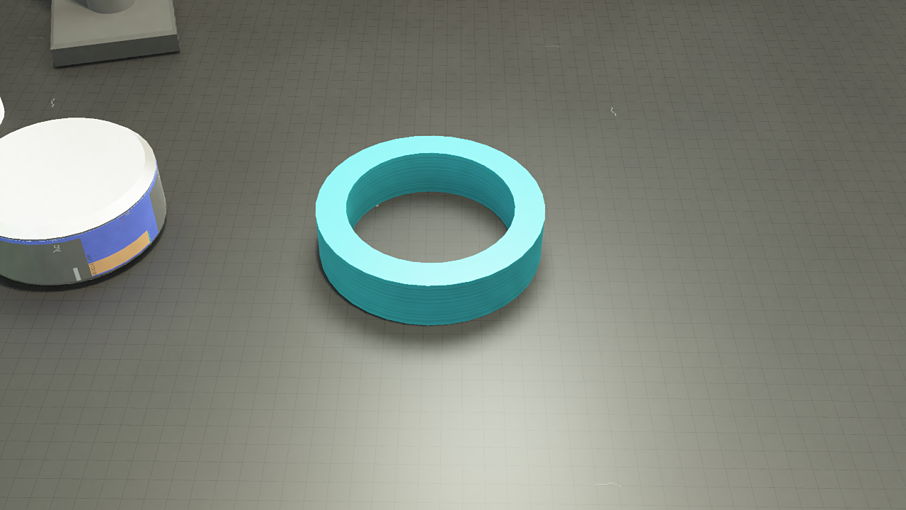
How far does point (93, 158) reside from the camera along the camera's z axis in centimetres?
45.7

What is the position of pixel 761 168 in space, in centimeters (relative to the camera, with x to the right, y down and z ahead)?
(15.7, -4.4, 51.6)

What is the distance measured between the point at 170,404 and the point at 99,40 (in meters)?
0.260

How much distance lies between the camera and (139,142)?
46.6cm

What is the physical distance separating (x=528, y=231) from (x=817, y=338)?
131mm

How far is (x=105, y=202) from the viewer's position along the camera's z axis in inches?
17.12

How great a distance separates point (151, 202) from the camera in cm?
45.3

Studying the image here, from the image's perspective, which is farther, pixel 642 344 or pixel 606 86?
pixel 606 86

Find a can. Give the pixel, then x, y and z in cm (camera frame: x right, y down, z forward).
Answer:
(76, 200), at (-16.2, -2.3, 43.5)

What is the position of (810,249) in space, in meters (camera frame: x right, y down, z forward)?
(0.167, -0.002, 0.472)

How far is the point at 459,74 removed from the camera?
574 millimetres

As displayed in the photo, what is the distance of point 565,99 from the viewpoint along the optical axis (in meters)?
0.558

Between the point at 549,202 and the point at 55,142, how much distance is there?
0.764 ft

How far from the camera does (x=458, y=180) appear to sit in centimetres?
49.0

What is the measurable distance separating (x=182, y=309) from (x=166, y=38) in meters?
0.207

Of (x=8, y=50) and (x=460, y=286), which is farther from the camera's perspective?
(x=8, y=50)

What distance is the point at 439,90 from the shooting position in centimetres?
56.2
